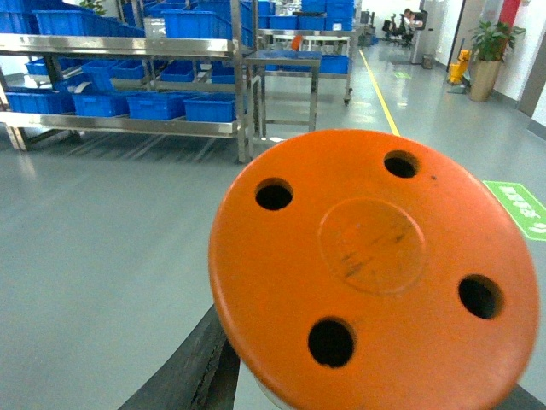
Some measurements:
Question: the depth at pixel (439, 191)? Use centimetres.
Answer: Approx. 8.5 centimetres.

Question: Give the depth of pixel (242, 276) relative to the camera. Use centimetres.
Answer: Approx. 7.6 centimetres.

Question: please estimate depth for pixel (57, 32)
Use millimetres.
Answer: Approx. 2203 millimetres.

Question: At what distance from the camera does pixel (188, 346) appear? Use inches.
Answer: Approx. 3.2 inches.

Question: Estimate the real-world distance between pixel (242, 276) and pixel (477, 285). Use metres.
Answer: Approx. 0.054 metres.

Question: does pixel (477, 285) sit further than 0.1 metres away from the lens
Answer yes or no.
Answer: No.

